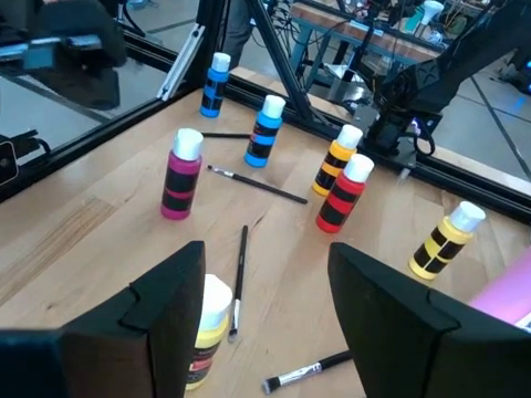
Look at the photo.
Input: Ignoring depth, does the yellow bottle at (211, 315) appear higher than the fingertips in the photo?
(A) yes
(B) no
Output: B
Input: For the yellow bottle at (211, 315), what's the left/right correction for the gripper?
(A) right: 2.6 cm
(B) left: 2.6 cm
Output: B
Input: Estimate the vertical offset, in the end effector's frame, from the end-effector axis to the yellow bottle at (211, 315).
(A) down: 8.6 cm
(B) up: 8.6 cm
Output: A
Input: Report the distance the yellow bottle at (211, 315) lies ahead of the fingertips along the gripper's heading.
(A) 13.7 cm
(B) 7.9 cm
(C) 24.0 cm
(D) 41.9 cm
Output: B
